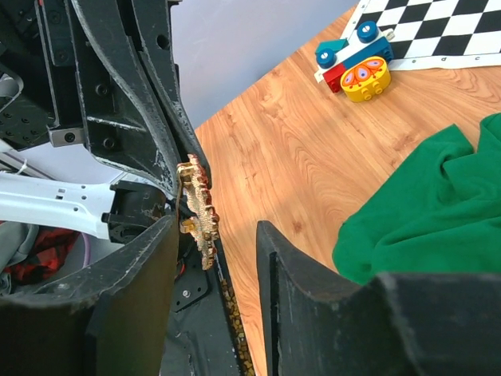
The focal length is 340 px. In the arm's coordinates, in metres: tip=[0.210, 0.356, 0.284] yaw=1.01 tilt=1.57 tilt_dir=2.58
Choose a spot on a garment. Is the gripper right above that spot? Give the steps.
Garment: pixel (466, 212)
Where the gripper would land: (215, 223)
Gap right in the image: about 0.106 m
Gap up in the image: about 0.081 m
Image right, in the arm's axes = (cos(yaw), sin(yaw)) = (cos(1.01), sin(1.01)) = (0.532, 0.847)
Image up, in the arm's axes = (-sin(yaw), cos(yaw)) = (-0.847, 0.532)
Move = gap right * image right + gap up * image up = 0.106 * (0.532, 0.847) + 0.081 * (-0.847, 0.532) = (-0.012, 0.133) m
New position = tip + move = (0.210, 0.356) + (-0.012, 0.133) = (0.198, 0.489) m
Distance to move = sqrt((-0.012)^2 + 0.133^2) = 0.134 m
Lined up (within 0.02 m)? 0.134 >= 0.02, so no
